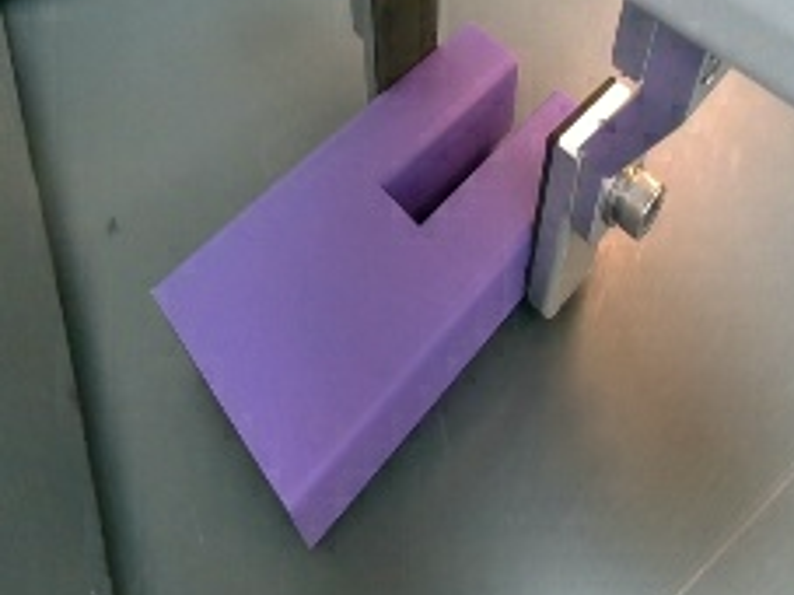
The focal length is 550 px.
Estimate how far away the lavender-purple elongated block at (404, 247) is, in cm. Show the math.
Actual size: about 10.0 cm
Edge pixels: (231, 421), (552, 99)
Size in the image = sqrt((552 - 231)^2 + (421 - 99)^2) = 455 px
Distance from the camera = focal length * actual size / size in the image = 550 * 10.0 / 455 = 12.1 cm
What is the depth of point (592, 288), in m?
0.14
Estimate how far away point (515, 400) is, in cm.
13.1
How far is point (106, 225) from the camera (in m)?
0.16
